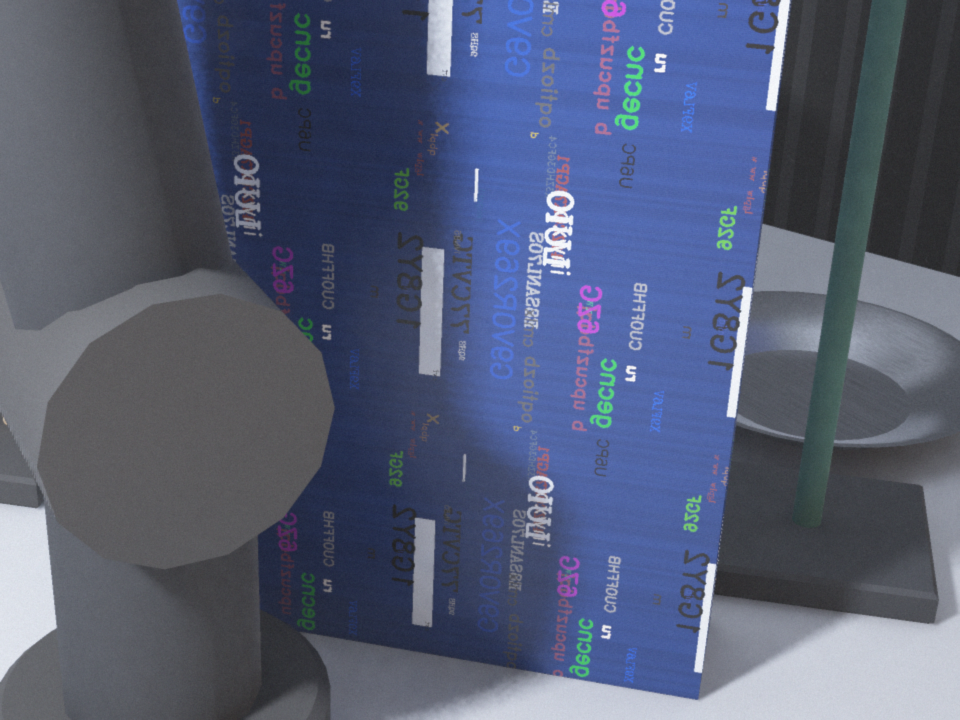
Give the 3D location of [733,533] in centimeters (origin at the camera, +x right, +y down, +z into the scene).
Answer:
(10.5, 7.2, 64.8)

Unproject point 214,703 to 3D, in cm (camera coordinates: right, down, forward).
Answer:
(-8.3, 10.7, 48.7)

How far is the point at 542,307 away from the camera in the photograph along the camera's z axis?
51.7 cm

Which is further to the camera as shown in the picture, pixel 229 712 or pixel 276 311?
pixel 229 712

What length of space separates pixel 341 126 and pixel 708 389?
0.148 metres

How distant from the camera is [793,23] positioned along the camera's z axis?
1145 mm

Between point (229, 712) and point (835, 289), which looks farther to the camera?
point (835, 289)

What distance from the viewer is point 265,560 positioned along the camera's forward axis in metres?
0.588

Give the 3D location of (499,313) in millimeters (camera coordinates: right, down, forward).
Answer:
(7, -16, 521)

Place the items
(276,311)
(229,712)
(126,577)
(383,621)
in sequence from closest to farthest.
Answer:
(276,311)
(126,577)
(229,712)
(383,621)

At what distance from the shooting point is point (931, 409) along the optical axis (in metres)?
0.767

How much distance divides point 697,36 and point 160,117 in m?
0.165

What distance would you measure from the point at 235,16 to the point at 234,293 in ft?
0.397

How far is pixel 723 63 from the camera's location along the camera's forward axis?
1.537ft

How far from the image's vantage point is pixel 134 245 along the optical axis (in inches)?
16.10

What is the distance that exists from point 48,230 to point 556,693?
270 mm

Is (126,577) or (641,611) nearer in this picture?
(126,577)

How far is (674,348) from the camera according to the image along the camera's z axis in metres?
0.513

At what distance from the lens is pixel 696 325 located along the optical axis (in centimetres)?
50.8

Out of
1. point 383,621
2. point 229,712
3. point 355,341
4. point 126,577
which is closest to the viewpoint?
point 126,577

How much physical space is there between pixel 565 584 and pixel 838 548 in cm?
14.0

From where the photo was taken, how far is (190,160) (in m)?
0.415

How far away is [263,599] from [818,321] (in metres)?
0.379
